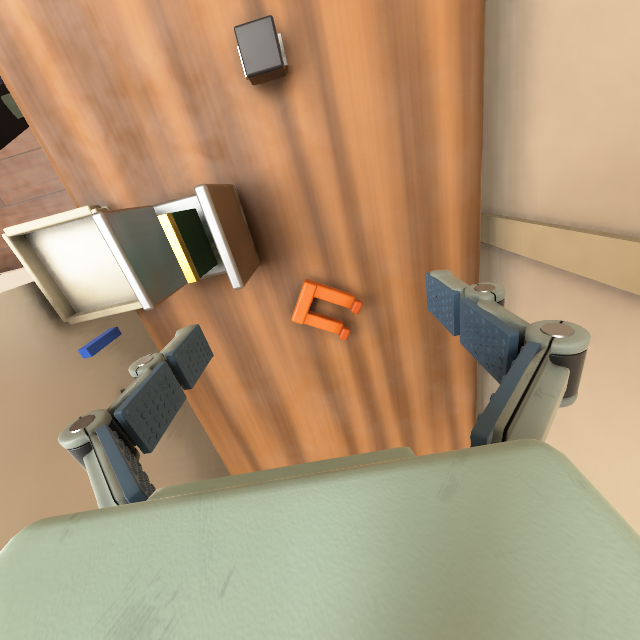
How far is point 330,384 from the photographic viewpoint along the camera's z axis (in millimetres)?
370

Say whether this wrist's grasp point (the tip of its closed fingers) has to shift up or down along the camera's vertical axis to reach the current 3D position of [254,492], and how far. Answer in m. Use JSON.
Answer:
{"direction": "down", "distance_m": 0.030}

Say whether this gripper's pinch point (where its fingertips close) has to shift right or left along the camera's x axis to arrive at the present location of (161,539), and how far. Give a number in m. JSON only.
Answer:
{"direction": "left", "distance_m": 0.019}

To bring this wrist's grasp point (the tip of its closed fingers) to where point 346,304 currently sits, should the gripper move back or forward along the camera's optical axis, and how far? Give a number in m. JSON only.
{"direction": "forward", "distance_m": 0.136}

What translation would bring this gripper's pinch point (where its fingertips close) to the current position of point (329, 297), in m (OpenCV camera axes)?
(0.015, -0.023, 0.132)

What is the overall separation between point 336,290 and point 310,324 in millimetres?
49

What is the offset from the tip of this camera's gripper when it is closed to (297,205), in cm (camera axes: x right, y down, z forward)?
(-1.8, -11.1, 10.2)

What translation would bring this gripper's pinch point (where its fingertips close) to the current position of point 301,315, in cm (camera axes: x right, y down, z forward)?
(-1.6, -0.3, 13.8)

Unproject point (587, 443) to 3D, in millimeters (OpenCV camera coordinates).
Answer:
(229, 106, 237)

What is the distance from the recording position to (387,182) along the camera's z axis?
0.264 m

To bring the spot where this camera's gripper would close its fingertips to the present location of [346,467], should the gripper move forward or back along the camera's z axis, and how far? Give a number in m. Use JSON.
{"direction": "back", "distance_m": 0.120}

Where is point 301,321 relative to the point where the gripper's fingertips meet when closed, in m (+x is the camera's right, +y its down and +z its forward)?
(-0.016, 0.004, 0.141)

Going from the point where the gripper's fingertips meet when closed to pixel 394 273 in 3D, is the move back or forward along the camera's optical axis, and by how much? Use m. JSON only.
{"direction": "forward", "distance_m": 0.134}

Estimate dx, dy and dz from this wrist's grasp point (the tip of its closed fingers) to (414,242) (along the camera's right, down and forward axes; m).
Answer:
(0.104, -0.079, 0.119)

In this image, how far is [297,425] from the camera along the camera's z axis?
1.319 ft

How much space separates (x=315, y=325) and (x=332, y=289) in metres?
0.047

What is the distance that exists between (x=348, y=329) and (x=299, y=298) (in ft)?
0.213

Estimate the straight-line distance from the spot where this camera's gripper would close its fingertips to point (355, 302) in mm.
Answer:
134

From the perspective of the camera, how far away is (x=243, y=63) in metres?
0.209

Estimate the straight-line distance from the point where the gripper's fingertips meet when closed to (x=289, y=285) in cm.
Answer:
14.6
